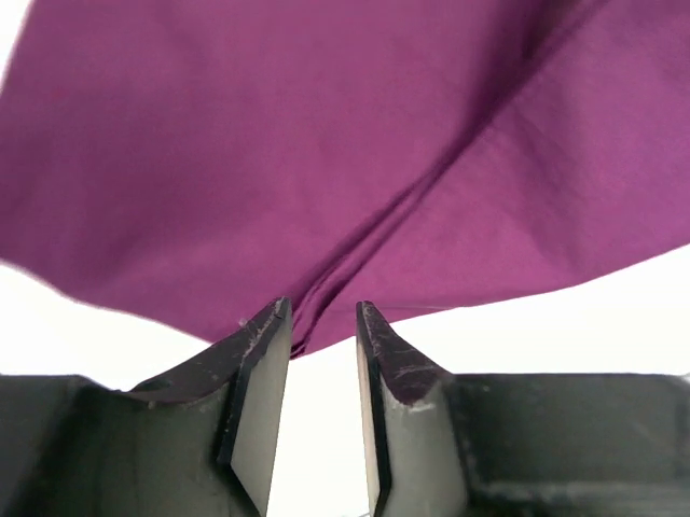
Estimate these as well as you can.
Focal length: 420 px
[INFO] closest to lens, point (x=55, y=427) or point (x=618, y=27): Point (x=55, y=427).
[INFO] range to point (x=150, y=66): 0.185 metres.
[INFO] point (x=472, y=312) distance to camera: 0.288 metres.
